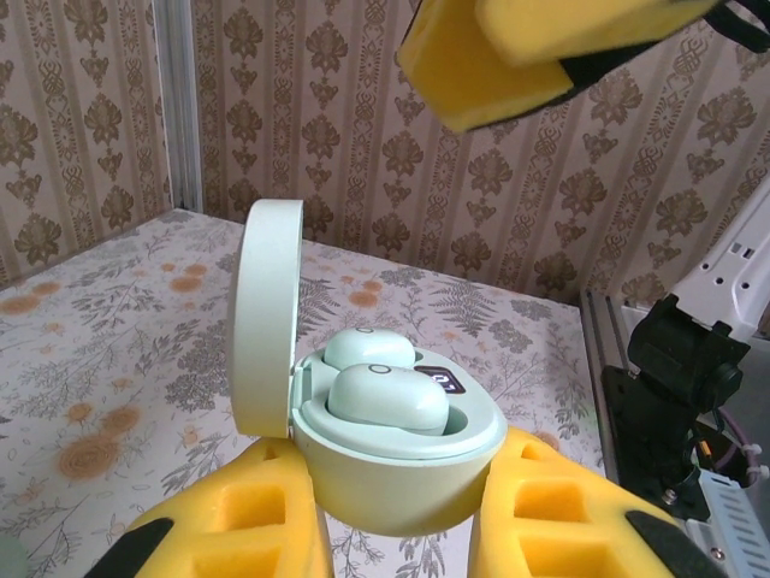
Operator: Length of the seated earbud at (375, 394) (longest side)? No need to be exact.
Robot: I'd guess 20mm.
Operator: How far apart are the lid at (266, 277) and the seated earbud at (375, 394) in real space, point to point? No need to be exact.
Robot: approx 26mm
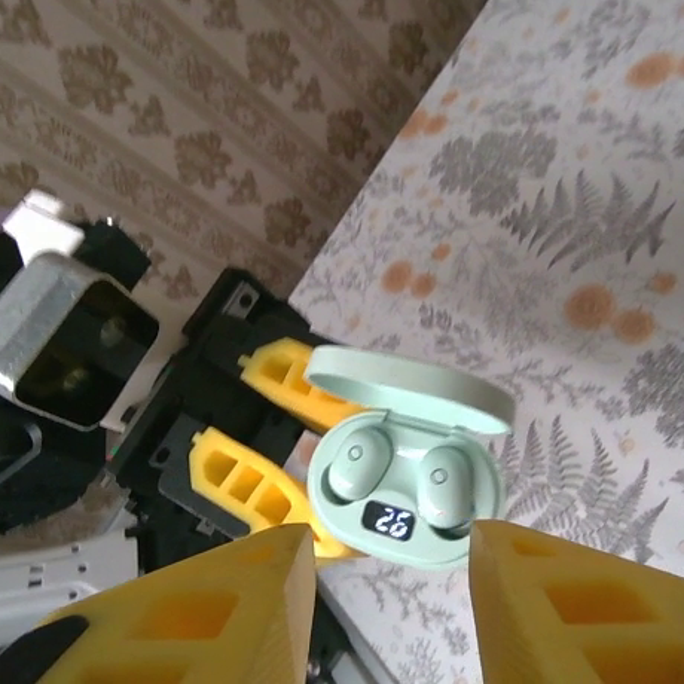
Operator: How far apart are the charging case at (418, 417) and the number display at (391, 521) in real space, point to point? No need to be exact.
Robot: approx 30mm
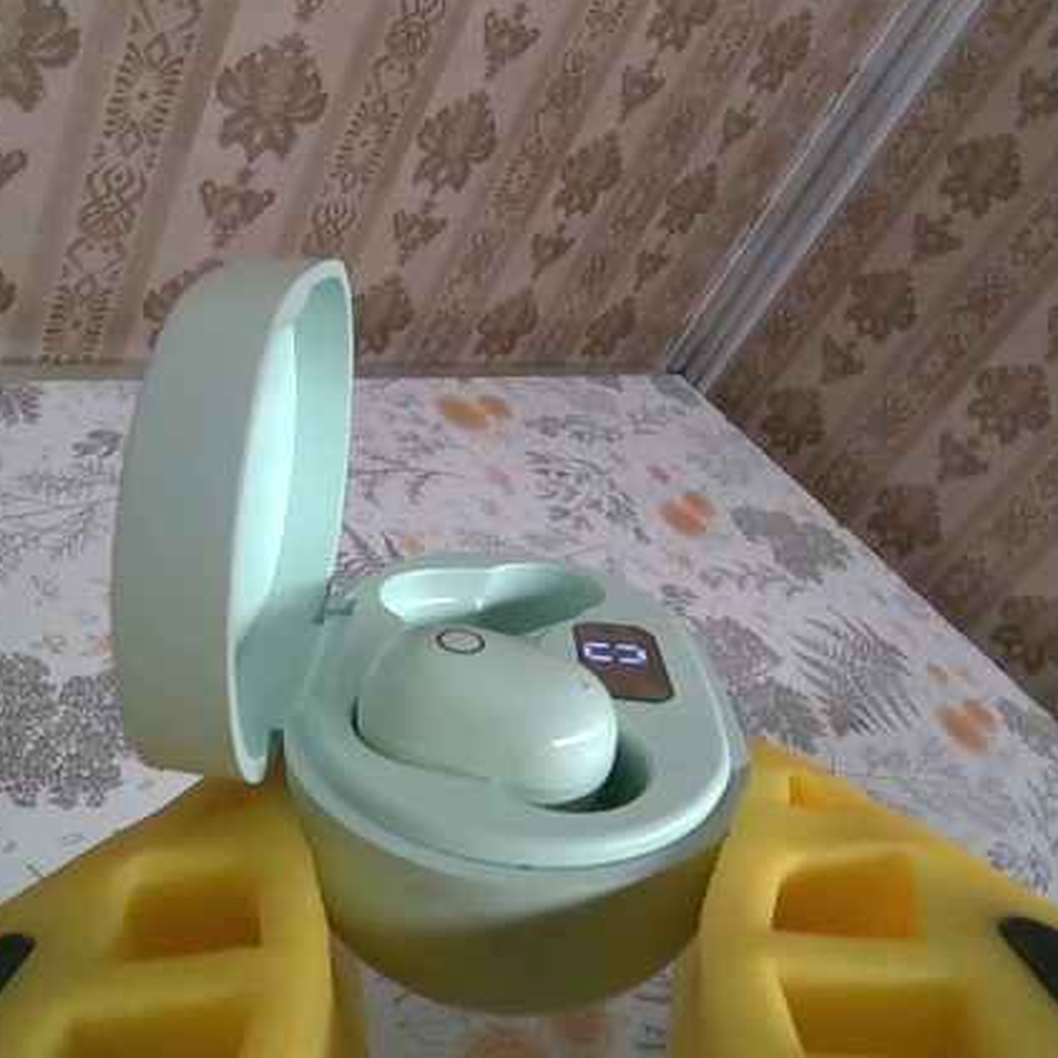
Operator: How far apart are the seated earbud at (461, 699) and the charging case at (488, 900) in real space, point to point? No need to be exact.
Robot: approx 15mm
